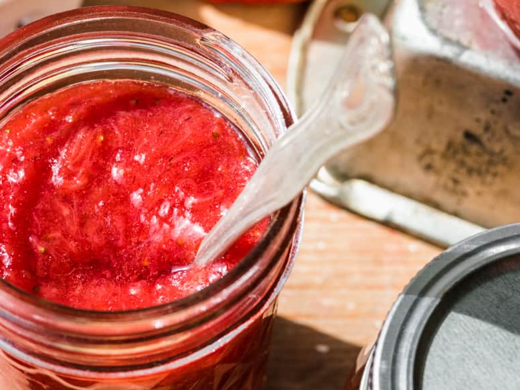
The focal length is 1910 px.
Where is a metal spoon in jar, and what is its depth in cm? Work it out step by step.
Pixel: (317, 135)
Edge pixels: (201, 267), (390, 41)
Size in the image = √((390 - 201)² + (267 - 41)²) = 295 px
Physical size ≈ 5.5 cm
Depth = focal length × physical size / size in the image = 1910 × 5.5 / 295 = 35.6 cm
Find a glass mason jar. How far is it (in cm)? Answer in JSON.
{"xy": [112, 359], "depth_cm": 38.0}
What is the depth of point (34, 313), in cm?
37.5
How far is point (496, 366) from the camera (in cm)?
38.2
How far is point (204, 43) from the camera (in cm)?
40.7
